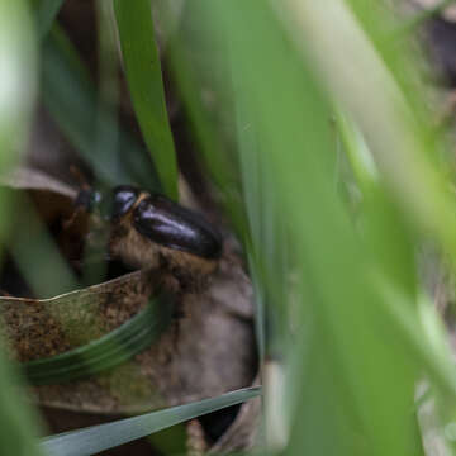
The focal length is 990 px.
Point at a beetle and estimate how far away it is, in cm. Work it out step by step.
Position in the image: (157, 232)
Opposite edges: (79, 194), (217, 262)
Span in the image = sqrt((217 - 79)^2 + (262 - 194)^2) = 154 px
True span: about 2.1 cm
Depth = focal length * true span / span in the image = 990 * 2.1 / 154 = 13.5 cm
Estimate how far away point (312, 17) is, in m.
0.065
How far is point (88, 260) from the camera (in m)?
0.122
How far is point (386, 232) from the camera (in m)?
0.068
